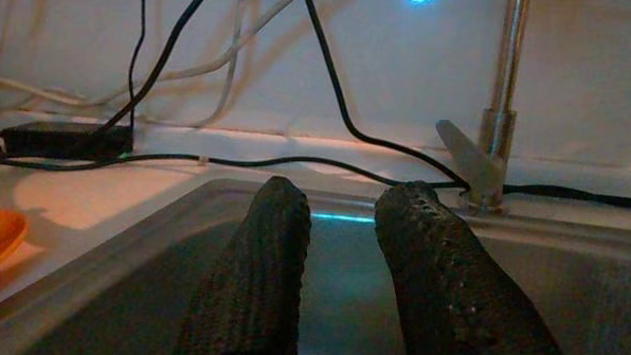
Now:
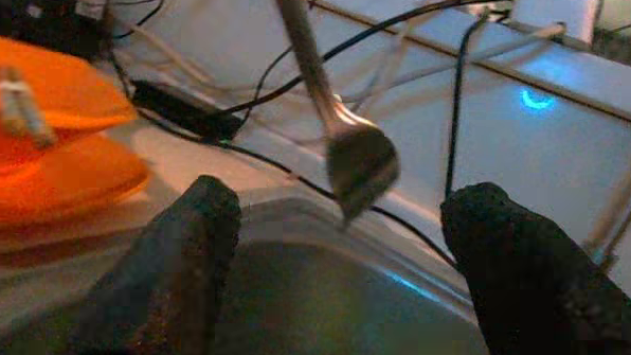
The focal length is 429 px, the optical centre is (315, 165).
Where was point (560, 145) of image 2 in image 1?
[433, 28]
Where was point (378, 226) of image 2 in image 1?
[304, 175]
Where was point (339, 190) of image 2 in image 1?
moved
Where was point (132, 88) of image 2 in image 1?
[1, 140]
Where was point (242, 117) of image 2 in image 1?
[128, 123]
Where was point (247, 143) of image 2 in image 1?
[148, 148]
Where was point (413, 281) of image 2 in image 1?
[346, 212]
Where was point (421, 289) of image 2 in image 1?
[361, 217]
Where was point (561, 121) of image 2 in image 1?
[425, 5]
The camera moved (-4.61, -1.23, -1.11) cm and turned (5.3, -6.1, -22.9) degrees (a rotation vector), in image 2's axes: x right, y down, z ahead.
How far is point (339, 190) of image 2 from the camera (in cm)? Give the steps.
In image 1: it moved, so can't triangulate
Depth: about 15.2 cm
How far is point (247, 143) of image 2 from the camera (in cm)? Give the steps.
In image 1: (148, 148)
Lens distortion: small
With the camera's turn undone = (148, 148) rotated by (-5.3, 6.1, 22.9) degrees = (209, 134)
Disparity in x = 209 - 247 = -38 px
Pixels from centre = 209 - 315 = -106 px
Depth = (focal length * move right - pixels from centre * move ahead) / disparity = (429 * (-4.61) - (-106) * (-1.11)) / (-38) = (-1977.69 - 117.66) / (-38) = -2095.35 / (-38) = 55.1 cm
